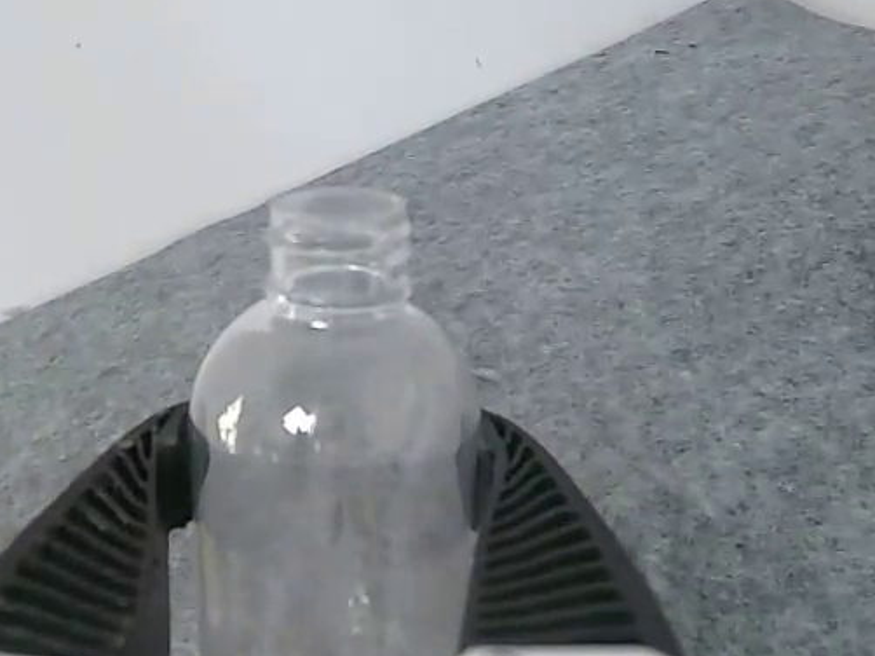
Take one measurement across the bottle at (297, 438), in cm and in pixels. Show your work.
Physical span ≈ 4.2 cm
Endpoints: (199, 438), (473, 438)
Apparent span = 473 − 199 = 274 px
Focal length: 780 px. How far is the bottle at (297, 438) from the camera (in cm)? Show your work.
Distance = focal length × physical span / apparent span = 780 × 4.2 / 274 = 12.0 cm
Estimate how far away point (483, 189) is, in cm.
45.3
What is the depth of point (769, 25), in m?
0.516
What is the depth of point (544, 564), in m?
0.094
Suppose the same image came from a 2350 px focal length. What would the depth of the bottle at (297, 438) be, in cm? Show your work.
Distance = focal length × physical span / apparent span = 2350 × 4.2 / 274 = 36.0 cm
